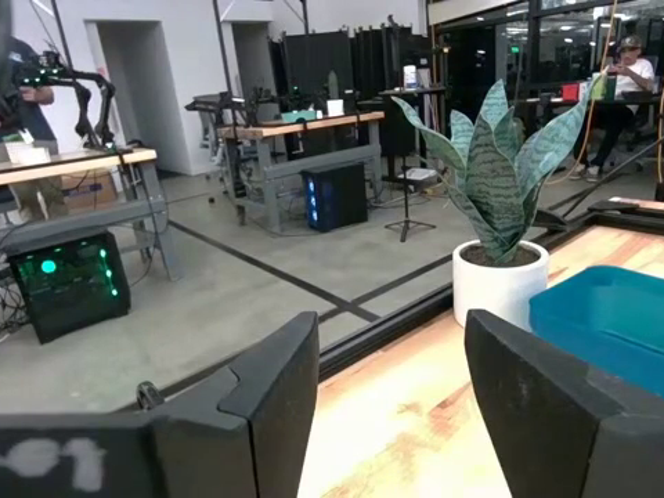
Operator: Suppose the green plant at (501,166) were carried across to the other side of the gripper. Would the gripper then be to the right of it, as the camera sees it?
Robot: Yes.
Operator: Measuring x from the photo's centre, increasing to the right, is the green plant's horizontal error positive or negative?
Robot: Positive.
